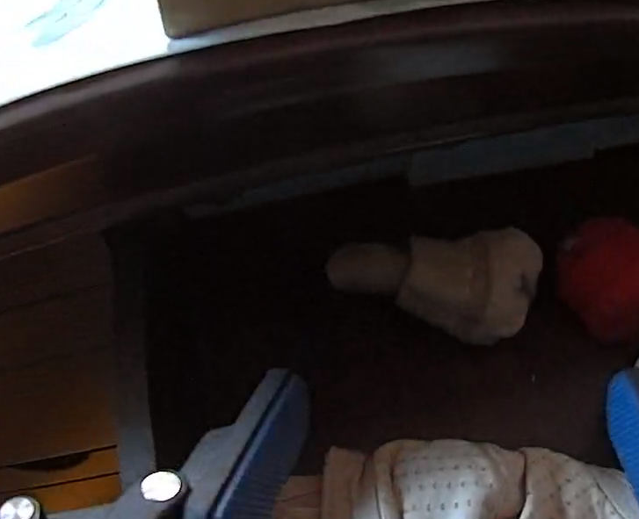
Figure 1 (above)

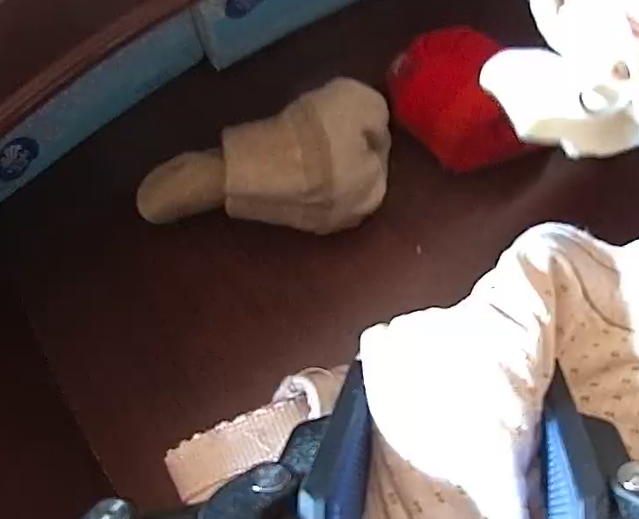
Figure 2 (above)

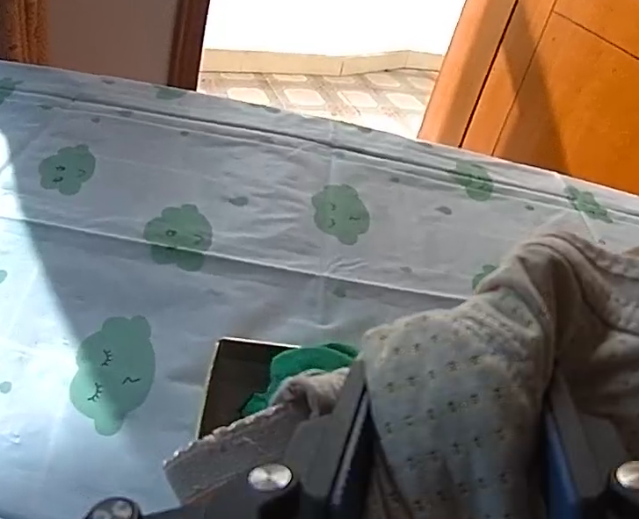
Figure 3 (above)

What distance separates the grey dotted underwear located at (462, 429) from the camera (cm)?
9.6 centimeters
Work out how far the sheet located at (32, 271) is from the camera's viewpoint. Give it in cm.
26.4 centimeters
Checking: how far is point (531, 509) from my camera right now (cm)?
9.2 centimeters
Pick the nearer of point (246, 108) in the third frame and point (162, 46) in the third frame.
Point (246, 108) in the third frame
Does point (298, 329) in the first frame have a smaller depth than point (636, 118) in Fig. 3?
Yes
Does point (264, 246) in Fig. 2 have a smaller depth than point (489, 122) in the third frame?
Yes
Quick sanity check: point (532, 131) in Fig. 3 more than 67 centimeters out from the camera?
Yes
